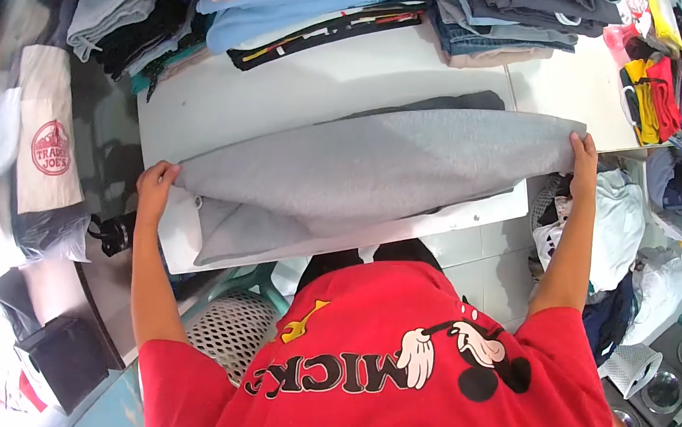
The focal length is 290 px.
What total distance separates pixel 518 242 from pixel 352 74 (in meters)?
1.143

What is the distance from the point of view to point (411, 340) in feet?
0.879

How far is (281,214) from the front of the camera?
0.463 m

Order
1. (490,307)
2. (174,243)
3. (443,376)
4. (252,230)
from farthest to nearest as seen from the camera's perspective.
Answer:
1. (490,307)
2. (174,243)
3. (252,230)
4. (443,376)

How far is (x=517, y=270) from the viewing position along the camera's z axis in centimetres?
121.1

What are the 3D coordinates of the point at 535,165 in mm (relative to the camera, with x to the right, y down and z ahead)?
(328, -82, 413)

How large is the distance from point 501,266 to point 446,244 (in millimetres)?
314

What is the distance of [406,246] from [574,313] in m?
0.499

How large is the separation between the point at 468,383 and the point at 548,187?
1123 mm

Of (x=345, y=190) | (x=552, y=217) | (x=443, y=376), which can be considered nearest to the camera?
(x=443, y=376)

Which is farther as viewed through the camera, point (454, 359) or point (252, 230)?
point (252, 230)

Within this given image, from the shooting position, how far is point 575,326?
9.57 inches

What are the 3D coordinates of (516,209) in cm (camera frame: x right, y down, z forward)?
(35.5, -0.8, 51.9)

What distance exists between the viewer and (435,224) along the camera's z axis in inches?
20.73

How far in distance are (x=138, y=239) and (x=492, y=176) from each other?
57.2 cm

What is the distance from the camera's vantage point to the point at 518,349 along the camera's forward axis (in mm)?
226

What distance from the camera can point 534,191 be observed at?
1.094 metres

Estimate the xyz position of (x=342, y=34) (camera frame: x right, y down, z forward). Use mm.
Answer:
(1, -322, 458)

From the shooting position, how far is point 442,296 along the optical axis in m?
0.346

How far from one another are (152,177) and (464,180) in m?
0.513

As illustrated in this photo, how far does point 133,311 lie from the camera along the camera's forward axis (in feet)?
0.997

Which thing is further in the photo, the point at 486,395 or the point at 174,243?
the point at 174,243
